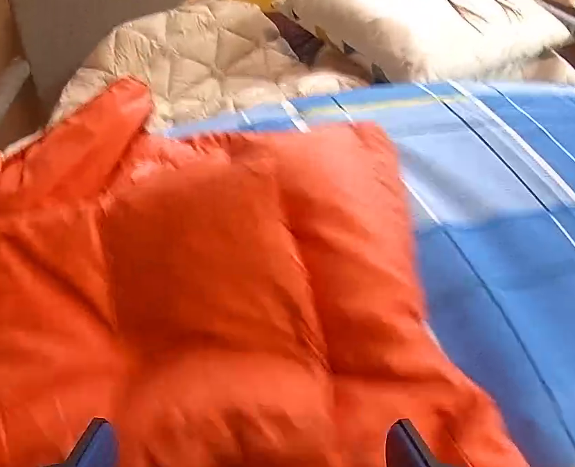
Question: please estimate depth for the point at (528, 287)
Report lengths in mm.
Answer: 209 mm

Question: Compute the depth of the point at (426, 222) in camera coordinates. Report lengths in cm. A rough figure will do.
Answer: 25 cm

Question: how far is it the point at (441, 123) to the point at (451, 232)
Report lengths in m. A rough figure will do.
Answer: 0.14 m

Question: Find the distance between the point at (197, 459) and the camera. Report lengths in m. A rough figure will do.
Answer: 0.12 m

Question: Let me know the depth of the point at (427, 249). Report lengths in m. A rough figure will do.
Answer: 0.23 m

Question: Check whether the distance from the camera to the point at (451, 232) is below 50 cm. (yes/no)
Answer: yes

